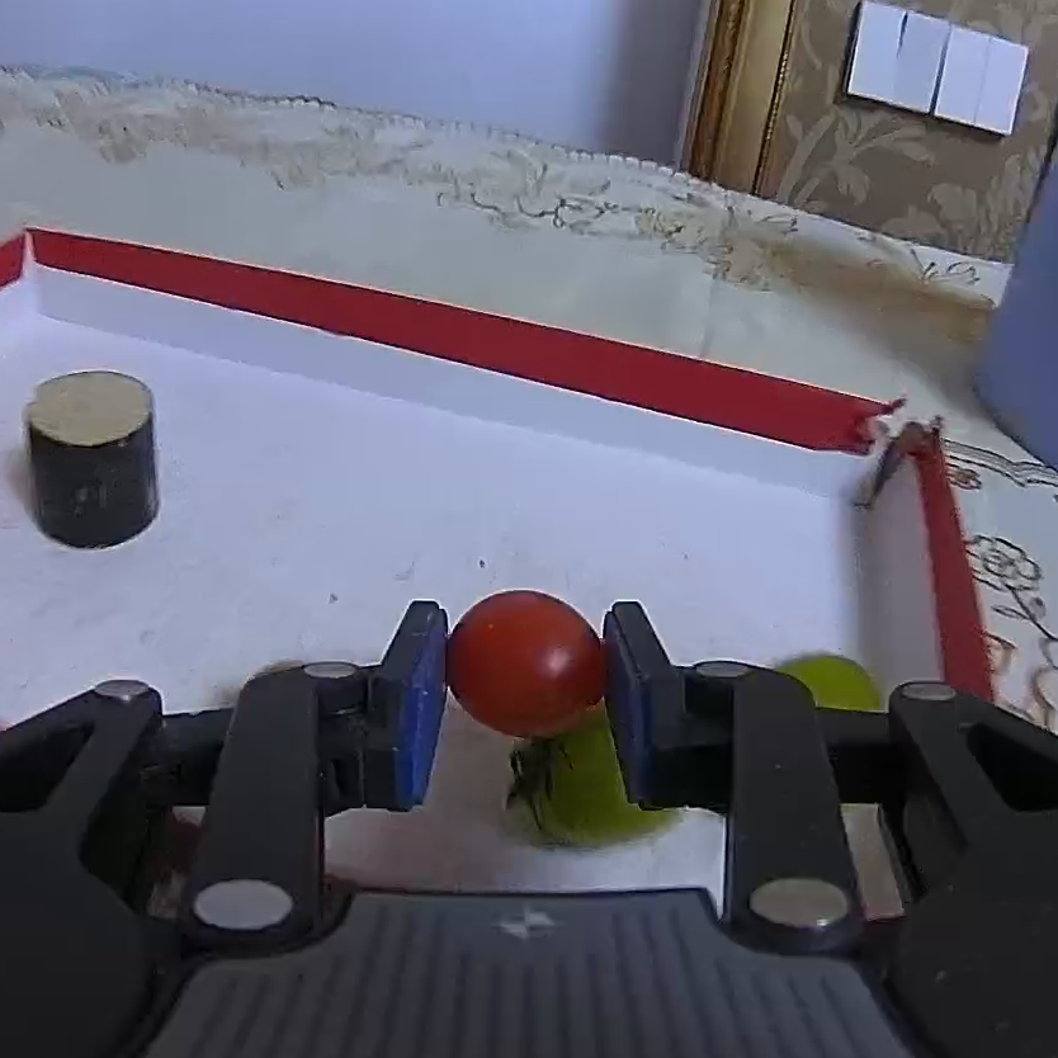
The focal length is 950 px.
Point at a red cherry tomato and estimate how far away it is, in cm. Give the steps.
Position in the image: (523, 650)
Endpoints: (525, 590), (525, 737)
Size in the image = 737 - 590 = 147 px
True size ≈ 2.1 cm
Distance from the camera = focal length × true size / size in the image = 950 × 2.1 / 147 = 13.6 cm
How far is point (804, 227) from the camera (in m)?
0.552
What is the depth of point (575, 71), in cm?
89.0
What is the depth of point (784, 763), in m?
0.076
